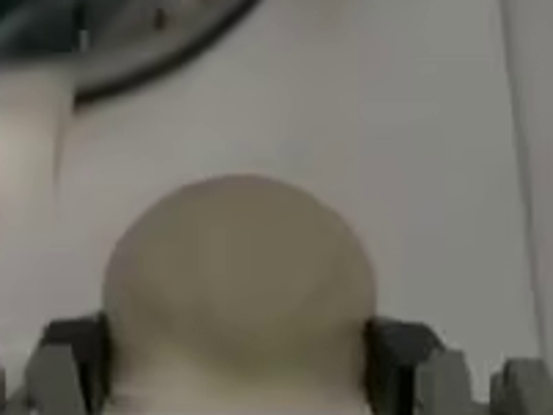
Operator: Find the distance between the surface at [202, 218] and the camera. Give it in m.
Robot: approximately 0.231 meters
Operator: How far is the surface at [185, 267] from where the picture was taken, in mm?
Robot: approximately 227 millimeters
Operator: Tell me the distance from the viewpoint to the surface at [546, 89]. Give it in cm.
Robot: approximately 54.9 centimeters
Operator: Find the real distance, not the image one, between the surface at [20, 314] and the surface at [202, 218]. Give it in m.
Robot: approximately 0.279 meters
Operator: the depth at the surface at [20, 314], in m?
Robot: approximately 0.479 meters
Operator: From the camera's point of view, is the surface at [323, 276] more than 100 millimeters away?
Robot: yes
